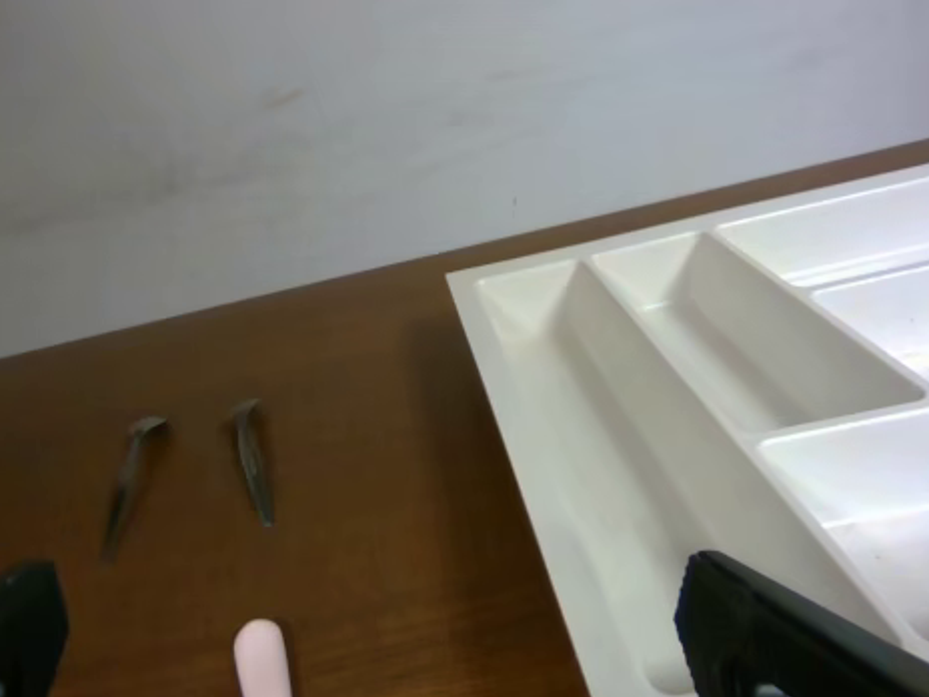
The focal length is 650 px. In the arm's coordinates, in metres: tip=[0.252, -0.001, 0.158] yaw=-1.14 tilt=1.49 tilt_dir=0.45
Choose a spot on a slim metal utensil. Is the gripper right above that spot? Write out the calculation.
Slim metal utensil: pixel (141, 429)
Going straight down, the gripper lands: below the picture
Error right in the picture: about -0.208 m
Error up in the picture: about 0.309 m
Picture right, in the arm's axes = (cos(yaw), sin(yaw)) = (cos(-1.14), sin(-1.14)) = (0.418, -0.909)
Picture up, in the arm's axes = (-sin(yaw), cos(yaw)) = (0.909, 0.418)
Move = error right * picture right + error up * picture up = -0.208 * (0.418, -0.909) + 0.309 * (0.909, 0.418) = (0.194, 0.318) m
Goal = tip + move = (0.252, -0.001) + (0.194, 0.318) = (0.446, 0.317) m
Length of the move = sqrt(0.194^2 + 0.318^2) = 0.373 m
Lined up (within 0.02 m)? 0.373 >= 0.02, so no
